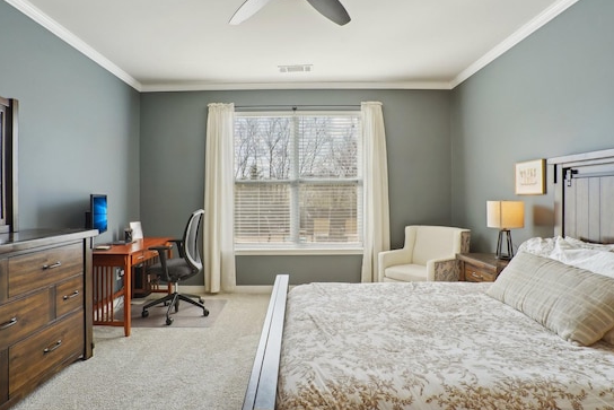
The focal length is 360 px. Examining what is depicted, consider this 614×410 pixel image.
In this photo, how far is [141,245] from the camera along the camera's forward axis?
11.9 feet

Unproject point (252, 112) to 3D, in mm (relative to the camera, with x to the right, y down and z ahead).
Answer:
(-731, -1225, 4757)

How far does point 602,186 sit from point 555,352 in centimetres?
154

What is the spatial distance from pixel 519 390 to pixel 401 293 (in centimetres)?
119

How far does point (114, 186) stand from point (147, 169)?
0.67 m

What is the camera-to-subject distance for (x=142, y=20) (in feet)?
9.88

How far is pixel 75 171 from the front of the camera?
11.1ft

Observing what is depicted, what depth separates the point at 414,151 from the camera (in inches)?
190

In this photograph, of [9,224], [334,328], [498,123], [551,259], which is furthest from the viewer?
[498,123]

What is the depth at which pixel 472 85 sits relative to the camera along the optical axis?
4303 millimetres

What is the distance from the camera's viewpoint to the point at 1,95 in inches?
99.3

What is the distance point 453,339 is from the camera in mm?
1607

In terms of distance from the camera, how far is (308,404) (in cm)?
116

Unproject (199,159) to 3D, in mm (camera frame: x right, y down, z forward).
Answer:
(-1439, -600, 4743)

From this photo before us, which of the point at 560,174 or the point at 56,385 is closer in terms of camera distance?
the point at 56,385

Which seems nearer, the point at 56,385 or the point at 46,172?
the point at 56,385

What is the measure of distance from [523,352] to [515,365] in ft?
0.51

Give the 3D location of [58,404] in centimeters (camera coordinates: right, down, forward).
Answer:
(-152, 122, 212)

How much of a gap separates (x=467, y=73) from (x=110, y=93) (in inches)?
163

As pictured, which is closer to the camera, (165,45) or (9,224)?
(9,224)

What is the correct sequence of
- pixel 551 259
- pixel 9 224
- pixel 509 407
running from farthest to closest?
pixel 9 224 > pixel 551 259 > pixel 509 407

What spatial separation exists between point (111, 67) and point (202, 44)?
1.26 metres

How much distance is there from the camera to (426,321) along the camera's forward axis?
6.08 ft
